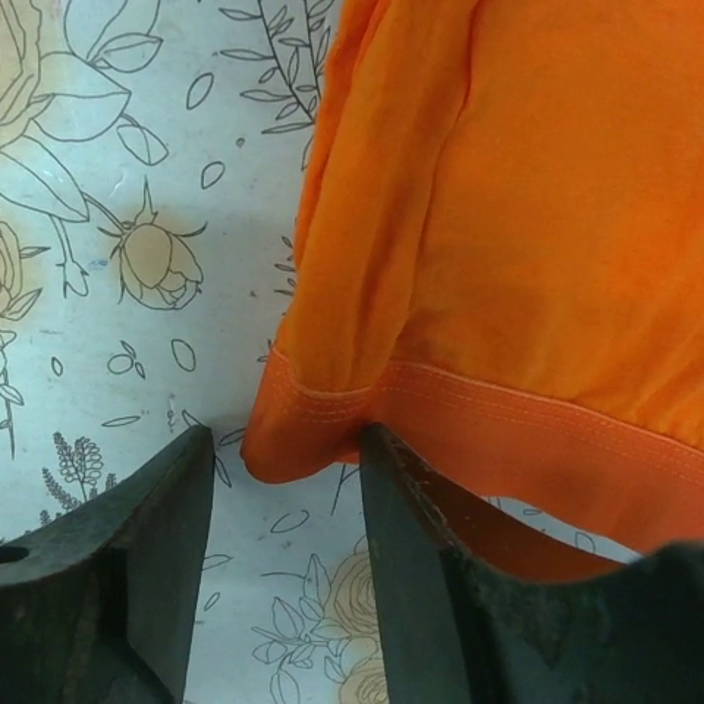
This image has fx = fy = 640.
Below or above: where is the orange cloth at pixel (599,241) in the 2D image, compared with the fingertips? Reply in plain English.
In the 2D image, the orange cloth at pixel (599,241) is above the fingertips.

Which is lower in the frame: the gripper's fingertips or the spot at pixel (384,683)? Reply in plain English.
In the frame, the spot at pixel (384,683) appears lower than the gripper's fingertips.

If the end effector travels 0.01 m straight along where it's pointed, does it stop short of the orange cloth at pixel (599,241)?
yep

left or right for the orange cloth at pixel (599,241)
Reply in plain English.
Compared with the jaws, the orange cloth at pixel (599,241) is off to the right.

